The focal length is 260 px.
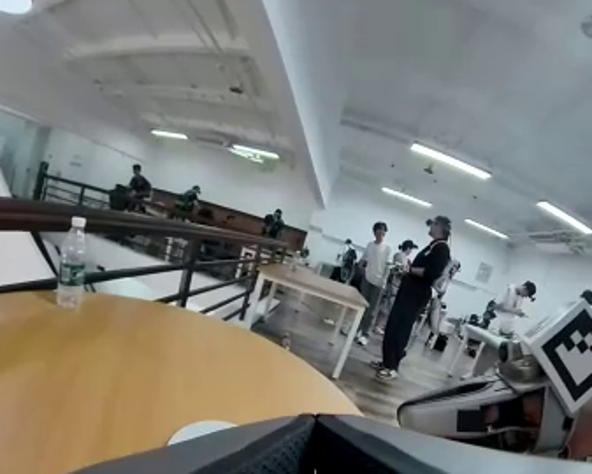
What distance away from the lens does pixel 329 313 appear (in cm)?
423.5

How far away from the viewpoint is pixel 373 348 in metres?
3.372

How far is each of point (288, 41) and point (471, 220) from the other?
5.642m

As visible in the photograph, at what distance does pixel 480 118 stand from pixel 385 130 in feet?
5.252

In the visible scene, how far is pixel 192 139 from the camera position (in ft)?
19.660

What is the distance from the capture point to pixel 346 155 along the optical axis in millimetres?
5822

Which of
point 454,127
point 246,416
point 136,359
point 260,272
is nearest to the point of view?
point 246,416

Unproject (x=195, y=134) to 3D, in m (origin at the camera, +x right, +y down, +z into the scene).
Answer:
(-2.313, -2.428, 6.010)

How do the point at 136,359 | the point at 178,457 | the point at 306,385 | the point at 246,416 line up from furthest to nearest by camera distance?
1. the point at 306,385
2. the point at 136,359
3. the point at 246,416
4. the point at 178,457

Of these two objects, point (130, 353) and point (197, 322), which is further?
point (197, 322)

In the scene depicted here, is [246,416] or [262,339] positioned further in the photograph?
[262,339]

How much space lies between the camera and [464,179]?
5.161 m

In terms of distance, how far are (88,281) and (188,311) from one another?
40.1cm

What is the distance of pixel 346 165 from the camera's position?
5780 mm

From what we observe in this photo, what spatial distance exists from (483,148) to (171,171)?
6355mm

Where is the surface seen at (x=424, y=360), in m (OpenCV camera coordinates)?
(1.953, 1.839, 3.458)

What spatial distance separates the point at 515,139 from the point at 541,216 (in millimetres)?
2960

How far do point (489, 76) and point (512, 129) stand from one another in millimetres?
1088

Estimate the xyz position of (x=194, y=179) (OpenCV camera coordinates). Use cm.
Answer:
(-228.6, -132.4, 590.4)

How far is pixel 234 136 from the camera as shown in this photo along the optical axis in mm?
5894

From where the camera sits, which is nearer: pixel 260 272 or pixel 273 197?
pixel 260 272

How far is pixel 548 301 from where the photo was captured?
4.353m

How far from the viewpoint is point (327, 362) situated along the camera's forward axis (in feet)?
8.062
